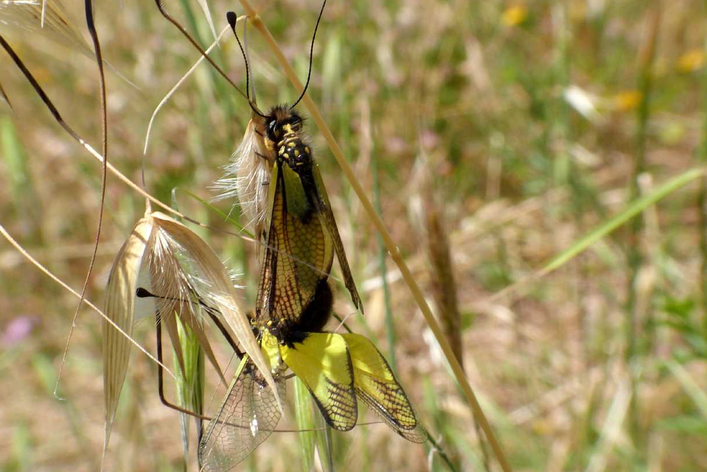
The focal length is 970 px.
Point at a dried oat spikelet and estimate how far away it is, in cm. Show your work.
Location: (172, 297)
Endpoints: (105, 449), (196, 233)
Span in the image = sqrt((196 - 105)**2 + (449 - 233)**2) = 234 px
Actual span ~ 3.2 cm
Distance from the camera = focal length * actual span / span in the image = 970 * 3.2 / 234 = 13.3 cm
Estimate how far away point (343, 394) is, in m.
0.14
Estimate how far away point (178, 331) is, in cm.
14.2
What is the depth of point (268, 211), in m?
0.14
